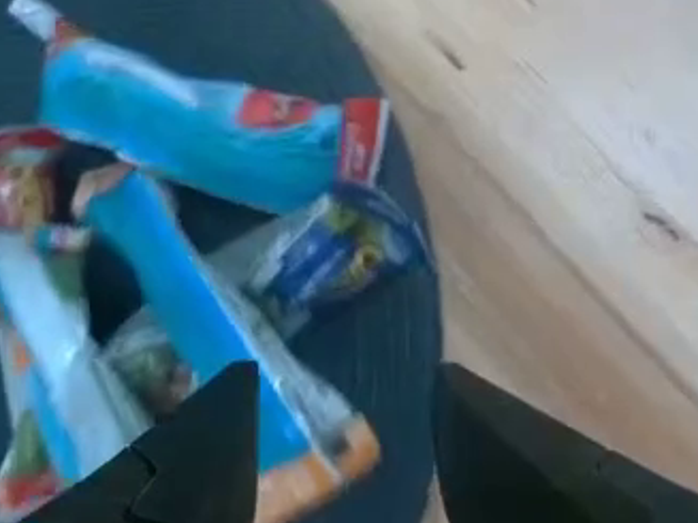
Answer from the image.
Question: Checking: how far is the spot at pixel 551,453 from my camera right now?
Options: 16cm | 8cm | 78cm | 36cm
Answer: 8cm

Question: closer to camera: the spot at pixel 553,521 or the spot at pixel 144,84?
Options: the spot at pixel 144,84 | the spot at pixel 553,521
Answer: the spot at pixel 553,521

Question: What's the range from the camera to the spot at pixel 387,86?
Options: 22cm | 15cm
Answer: 22cm

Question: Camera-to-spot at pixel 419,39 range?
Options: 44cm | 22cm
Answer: 22cm

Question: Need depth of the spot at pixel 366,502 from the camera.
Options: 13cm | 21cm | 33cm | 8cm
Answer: 21cm

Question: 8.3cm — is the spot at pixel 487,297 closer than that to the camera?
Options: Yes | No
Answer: No

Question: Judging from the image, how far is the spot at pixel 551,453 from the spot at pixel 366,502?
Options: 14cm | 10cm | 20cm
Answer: 14cm

